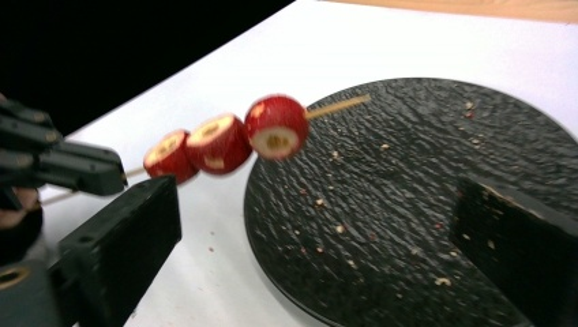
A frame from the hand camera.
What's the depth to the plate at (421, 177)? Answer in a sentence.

The camera's distance to the plate at (421, 177) comes out to 20.0 centimeters.

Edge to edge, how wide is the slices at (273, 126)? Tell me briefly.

Width-wise, the slices at (273, 126) comes in at 2.9 centimeters.

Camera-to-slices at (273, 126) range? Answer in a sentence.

In camera coordinates, the slices at (273, 126) have a depth of 13.4 centimeters.

